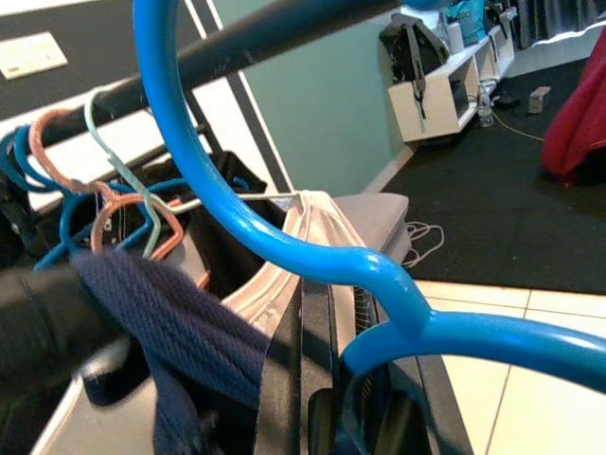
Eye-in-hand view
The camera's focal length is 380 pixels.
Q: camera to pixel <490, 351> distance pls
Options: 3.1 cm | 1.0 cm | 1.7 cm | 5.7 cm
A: 5.7 cm
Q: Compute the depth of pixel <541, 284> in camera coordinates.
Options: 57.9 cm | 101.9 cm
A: 101.9 cm
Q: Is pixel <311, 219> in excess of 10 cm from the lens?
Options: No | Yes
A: Yes
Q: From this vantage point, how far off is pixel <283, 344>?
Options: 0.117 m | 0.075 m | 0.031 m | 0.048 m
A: 0.075 m
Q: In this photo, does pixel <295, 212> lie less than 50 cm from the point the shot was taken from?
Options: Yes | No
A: Yes
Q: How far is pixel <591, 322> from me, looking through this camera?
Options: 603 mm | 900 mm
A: 900 mm
